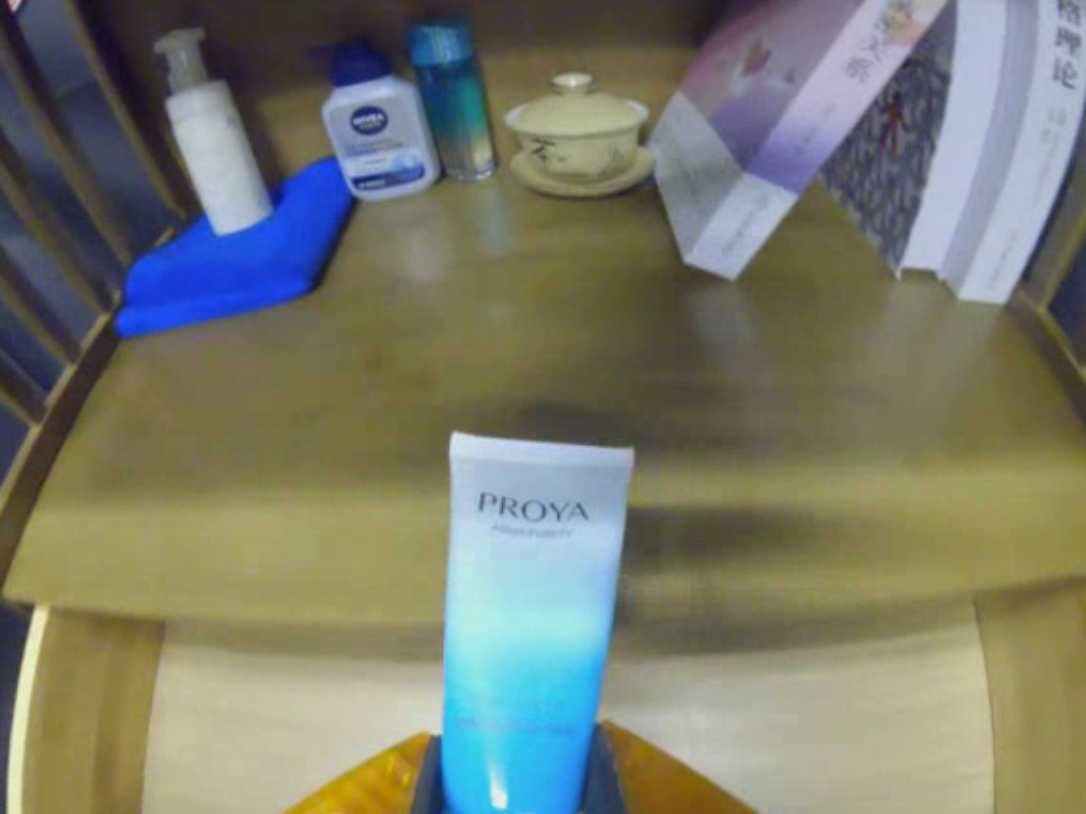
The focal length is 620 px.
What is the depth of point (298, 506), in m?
0.230
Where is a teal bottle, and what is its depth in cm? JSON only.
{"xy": [452, 95], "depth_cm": 30.0}
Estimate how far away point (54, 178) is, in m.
0.234
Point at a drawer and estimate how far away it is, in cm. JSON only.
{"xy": [834, 733], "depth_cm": 25.1}
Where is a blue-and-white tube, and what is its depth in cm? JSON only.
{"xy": [527, 656], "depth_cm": 11.6}
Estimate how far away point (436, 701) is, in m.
0.292
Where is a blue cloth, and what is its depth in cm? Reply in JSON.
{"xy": [236, 265], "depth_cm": 29.8}
